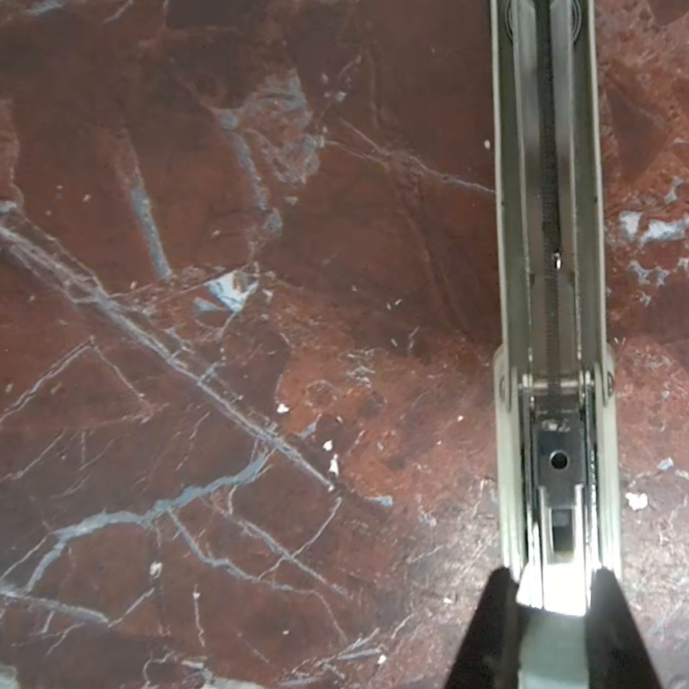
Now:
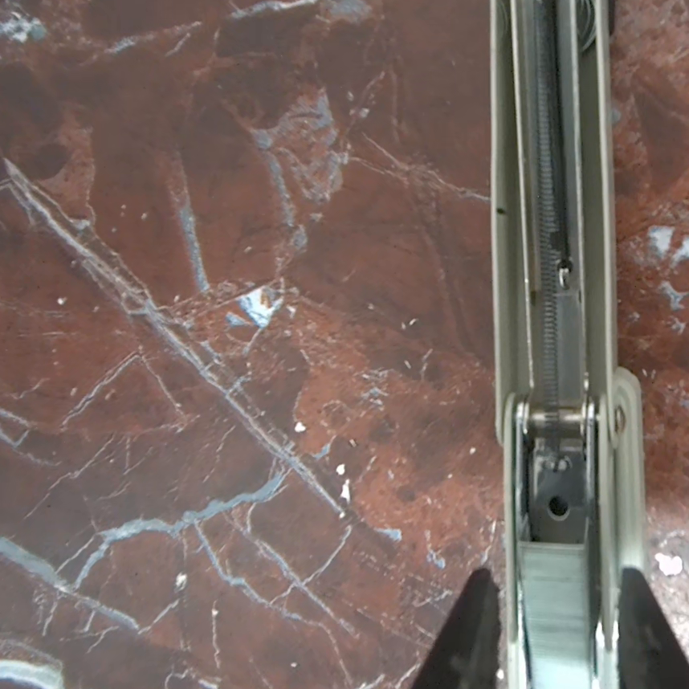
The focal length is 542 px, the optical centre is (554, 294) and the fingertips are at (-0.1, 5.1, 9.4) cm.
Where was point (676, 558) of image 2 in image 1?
[643, 495]
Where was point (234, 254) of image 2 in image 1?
[199, 238]
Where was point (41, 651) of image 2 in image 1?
out of view
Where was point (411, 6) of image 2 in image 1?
out of view
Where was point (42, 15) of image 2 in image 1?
out of view
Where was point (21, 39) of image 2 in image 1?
out of view
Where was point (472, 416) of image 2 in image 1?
[459, 387]
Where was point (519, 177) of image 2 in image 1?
[519, 169]
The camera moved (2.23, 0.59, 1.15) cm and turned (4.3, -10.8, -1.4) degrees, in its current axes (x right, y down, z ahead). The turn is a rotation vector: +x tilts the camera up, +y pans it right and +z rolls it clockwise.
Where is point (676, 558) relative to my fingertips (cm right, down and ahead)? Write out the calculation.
Match in image 1: (643, 495)
Lens distortion: small
With the camera's turn undone = (643, 495) rotated by (-4.3, 10.8, 1.4) degrees = (752, 558)
Shift in x = 752 - 676 = 76 px
Pixels from centre = 752 - 554 = 198 px
Depth = (focal length * move right - pixels from centre * move ahead) / shift = (542 * 2.23 - 198 * 1.15) / 76 = (1208.66 - 227.7) / 76 = 980.96 / 76 = 12.9 cm
Right of the camera: about 2.9 cm
Down from the camera: about 5.9 cm
From the fingertips = (right, down, depth) - fingertips = (2.9, 5.9, 12.9) - (-0.1, 5.1, 9.4) = (3.0, 0.8, 3.5) cm
Between the fingers? no
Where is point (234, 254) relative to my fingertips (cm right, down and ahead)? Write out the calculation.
Match in image 1: (199, 238)
Lens distortion: small
With the camera's turn undone = (199, 238) rotated by (-4.3, 10.8, 1.4) degrees = (333, 276)
Shift in x = 333 - 234 = 99 px
Pixels from centre = 333 - 554 = -221 px
Depth = (focal length * move right - pixels from centre * move ahead) / shift = (542 * 2.23 - (-221) * 1.15) / 99 = (1208.66 - (-254.15)) / 99 = 1462.81 / 99 = 14.8 cm
Right of the camera = (x - centre x) * depth / focal length = (234 - 554) * 14.8 / 542 = -8.7 cm
Down from the camera = (y - centre y) * depth / focal length = (254 - 294) * 14.8 / 542 = -1.1 cm
From the fingertips = (right, down, depth) - fingertips = (-8.7, -1.1, 14.8) - (-0.1, 5.1, 9.4) = (-8.6, -6.2, 5.4) cm
Between the fingers? no
